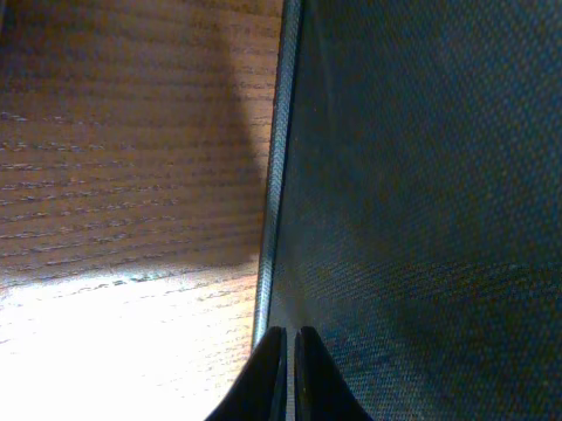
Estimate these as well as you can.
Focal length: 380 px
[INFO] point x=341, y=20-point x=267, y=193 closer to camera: Point x=341, y=20
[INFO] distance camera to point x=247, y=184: 10 centimeters
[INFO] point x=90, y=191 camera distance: 8 centimeters
